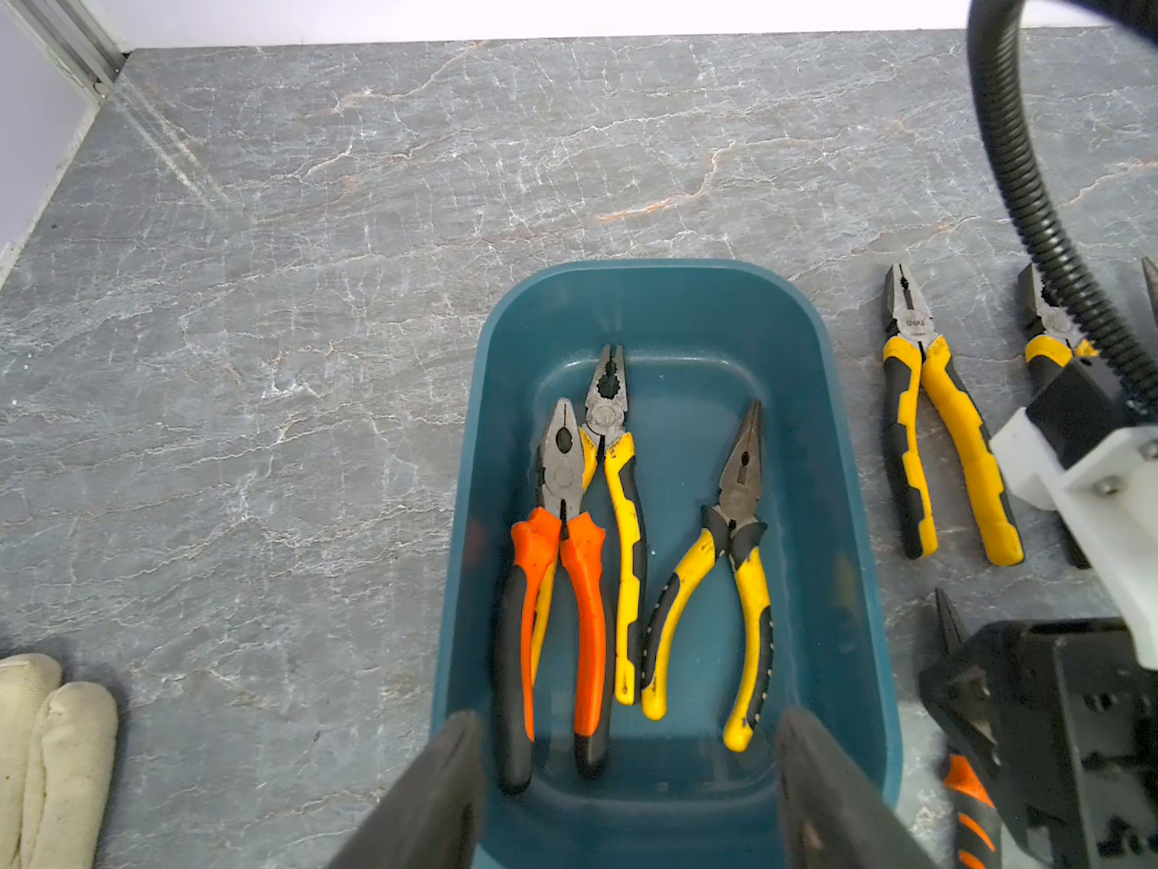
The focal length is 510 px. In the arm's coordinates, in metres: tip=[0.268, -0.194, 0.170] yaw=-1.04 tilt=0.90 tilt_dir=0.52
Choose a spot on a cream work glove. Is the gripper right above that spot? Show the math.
Cream work glove: at (26, 810)
Where the gripper would land: (614, 718)
Offset right in the picture ≈ -0.260 m
Offset up in the picture ≈ -0.033 m
Picture right, in the arm's axes = (cos(yaw), sin(yaw)) = (cos(-1.04), sin(-1.04)) = (0.506, -0.862)
Picture up, in the arm's axes = (-sin(yaw), cos(yaw)) = (0.862, 0.506)
Move = offset right × picture right + offset up × picture up = -0.260 × (0.506, -0.862) + (-0.033) × (0.862, 0.506) = (-0.160, 0.207) m
Goal = tip + move = (0.268, -0.194) + (-0.160, 0.207) = (0.108, 0.013) m
Length of the move = √((-0.160)² + 0.207²) = 0.262 m
Lined up (within 0.02 m)? 0.262 ≥ 0.02, so no
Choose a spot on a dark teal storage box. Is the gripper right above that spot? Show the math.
Dark teal storage box: at (665, 835)
Where the gripper would land: (614, 718)
Offset right in the picture ≈ 0.021 m
Offset up in the picture ≈ -0.040 m
Picture right, in the arm's axes = (cos(yaw), sin(yaw)) = (cos(-1.04), sin(-1.04)) = (0.506, -0.862)
Picture up, in the arm's axes = (-sin(yaw), cos(yaw)) = (0.862, 0.506)
Move = offset right × picture right + offset up × picture up = 0.021 × (0.506, -0.862) + (-0.040) × (0.862, 0.506) = (-0.024, -0.038) m
Goal = tip + move = (0.268, -0.194) + (-0.024, -0.038) = (0.244, -0.232) m
Length of the move = √((-0.024)² + (-0.038)²) = 0.045 m
Lined up (within 0.02 m)? 0.045 ≥ 0.02, so no
